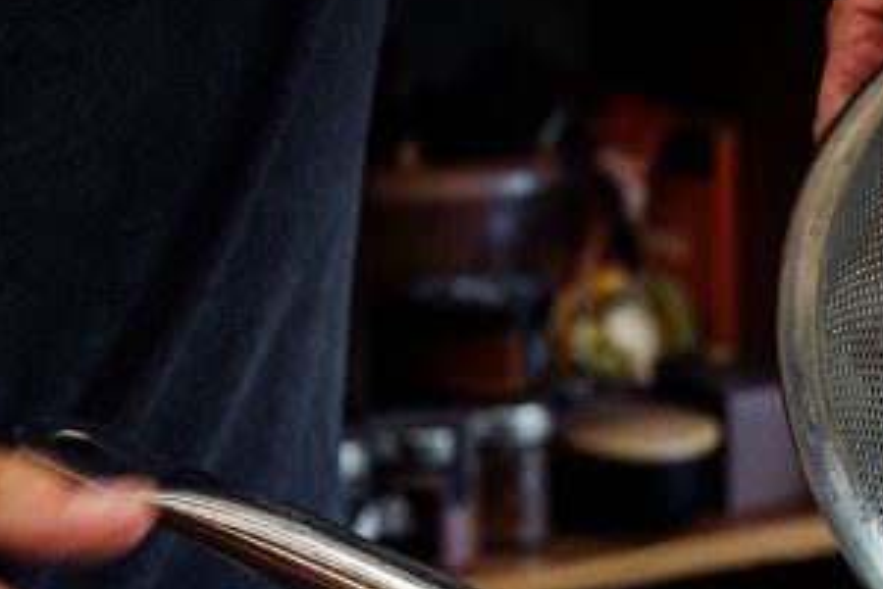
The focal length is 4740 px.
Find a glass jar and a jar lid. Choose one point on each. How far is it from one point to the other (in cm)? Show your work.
Glass jar: at (425, 493), depth ≈ 201.1 cm
Jar lid: at (643, 431), depth ≈ 208.5 cm
Offset in the image plane ≈ 9.2 cm
Depth offset = 208.5 − 201.1 = 7.4 cm
Straight-line distance = √(offset in the image plane² + depth offset²) = √(9.2² + 7.4²) = 11.8 cm
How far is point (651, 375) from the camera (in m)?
2.190
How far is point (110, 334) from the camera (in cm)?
138.1
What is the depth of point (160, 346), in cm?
138.4
